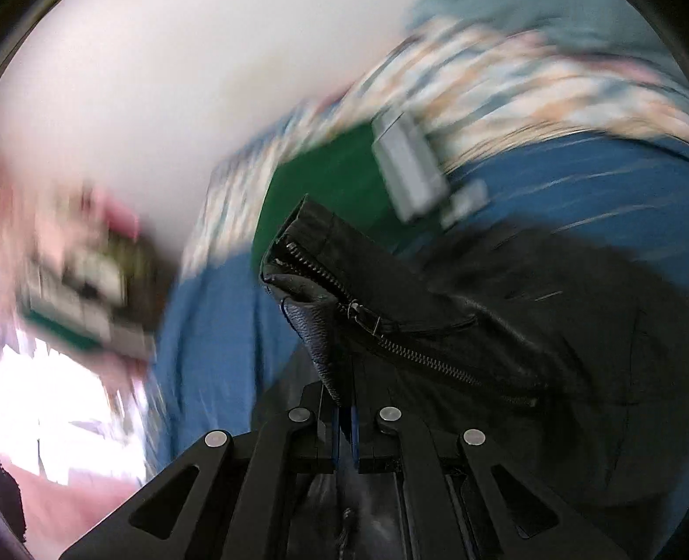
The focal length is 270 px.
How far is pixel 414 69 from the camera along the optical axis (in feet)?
1.299

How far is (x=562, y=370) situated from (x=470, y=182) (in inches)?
7.81

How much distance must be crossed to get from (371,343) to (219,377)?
0.303 metres

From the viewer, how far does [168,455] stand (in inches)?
12.73

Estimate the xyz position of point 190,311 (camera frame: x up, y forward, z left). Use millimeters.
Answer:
(-60, 482, 313)

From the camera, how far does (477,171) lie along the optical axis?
0.243 meters

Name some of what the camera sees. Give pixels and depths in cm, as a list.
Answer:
- black jacket (499, 326): 15.6 cm

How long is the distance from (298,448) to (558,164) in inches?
12.01

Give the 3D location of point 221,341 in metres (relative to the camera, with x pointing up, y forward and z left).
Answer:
(-0.089, 0.364, 0.181)

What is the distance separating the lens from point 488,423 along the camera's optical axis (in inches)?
5.42

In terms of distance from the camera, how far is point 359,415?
0.073m

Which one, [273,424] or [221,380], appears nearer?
[273,424]

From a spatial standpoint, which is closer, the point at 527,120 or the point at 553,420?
the point at 553,420

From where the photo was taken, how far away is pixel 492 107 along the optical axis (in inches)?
10.59

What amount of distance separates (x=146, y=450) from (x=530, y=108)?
0.889 m

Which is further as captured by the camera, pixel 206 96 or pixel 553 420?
pixel 206 96

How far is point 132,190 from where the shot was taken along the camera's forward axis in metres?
1.055

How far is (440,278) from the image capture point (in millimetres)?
219
